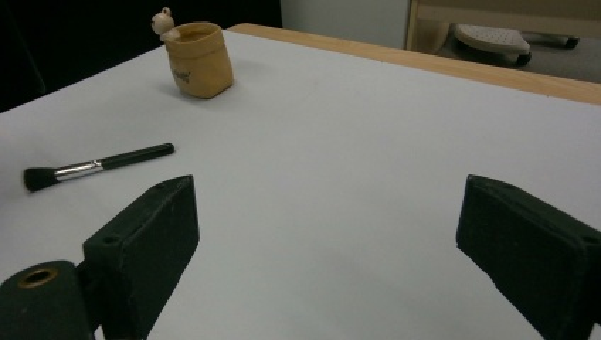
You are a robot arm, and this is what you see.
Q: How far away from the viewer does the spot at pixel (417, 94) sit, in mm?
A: Approx. 371 mm.
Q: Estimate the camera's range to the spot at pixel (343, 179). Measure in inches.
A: Approx. 11.0 in.
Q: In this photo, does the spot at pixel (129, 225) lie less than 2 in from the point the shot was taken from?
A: No.
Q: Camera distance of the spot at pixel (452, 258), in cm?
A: Approx. 21.2 cm.
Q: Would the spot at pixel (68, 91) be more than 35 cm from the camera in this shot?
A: Yes.
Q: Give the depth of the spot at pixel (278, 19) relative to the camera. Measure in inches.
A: Approx. 57.2 in.
